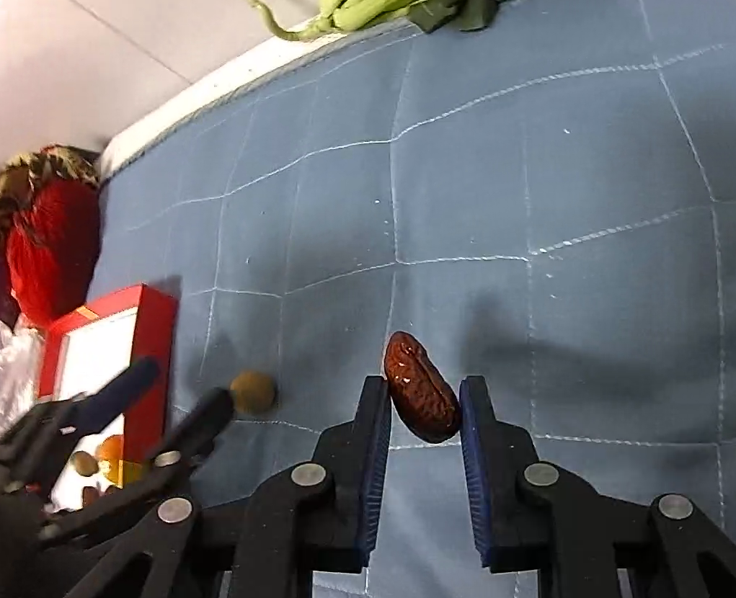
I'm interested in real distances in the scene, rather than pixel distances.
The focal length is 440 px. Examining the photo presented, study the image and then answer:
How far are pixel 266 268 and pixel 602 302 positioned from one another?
6.52 inches

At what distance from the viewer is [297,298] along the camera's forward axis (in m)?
0.213

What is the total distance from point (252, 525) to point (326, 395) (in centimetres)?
12.4

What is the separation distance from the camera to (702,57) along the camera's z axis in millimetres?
114

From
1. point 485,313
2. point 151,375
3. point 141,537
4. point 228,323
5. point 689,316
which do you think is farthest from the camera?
point 228,323

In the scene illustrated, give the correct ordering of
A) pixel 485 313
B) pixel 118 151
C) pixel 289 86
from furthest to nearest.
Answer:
pixel 118 151 → pixel 289 86 → pixel 485 313

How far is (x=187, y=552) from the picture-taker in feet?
0.196

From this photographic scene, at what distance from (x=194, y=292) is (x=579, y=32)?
256 mm

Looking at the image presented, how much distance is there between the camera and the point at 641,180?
125 mm

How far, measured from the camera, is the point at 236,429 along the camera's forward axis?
8.56 inches

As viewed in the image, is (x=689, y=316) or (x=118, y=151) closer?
(x=689, y=316)

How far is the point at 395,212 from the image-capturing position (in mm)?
190

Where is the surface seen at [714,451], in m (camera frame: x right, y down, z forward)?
(0.096, 0.046, 0.093)

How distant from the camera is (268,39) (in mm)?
308

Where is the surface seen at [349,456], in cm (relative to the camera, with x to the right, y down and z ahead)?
(-0.4, 3.2, 8.6)

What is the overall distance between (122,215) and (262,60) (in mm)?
199

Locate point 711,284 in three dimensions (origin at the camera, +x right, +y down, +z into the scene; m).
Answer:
(0.102, -0.003, 0.104)

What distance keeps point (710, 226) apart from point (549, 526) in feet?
0.350

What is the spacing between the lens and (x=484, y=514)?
0.070 meters

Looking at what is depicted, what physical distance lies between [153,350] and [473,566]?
0.726 ft

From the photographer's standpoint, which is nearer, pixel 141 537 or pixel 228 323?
pixel 141 537

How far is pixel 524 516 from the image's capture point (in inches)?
2.67

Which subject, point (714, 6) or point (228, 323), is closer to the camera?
point (714, 6)
